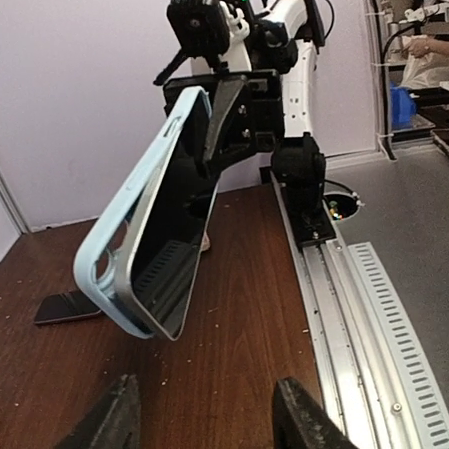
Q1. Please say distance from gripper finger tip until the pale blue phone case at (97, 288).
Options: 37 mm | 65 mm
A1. 65 mm

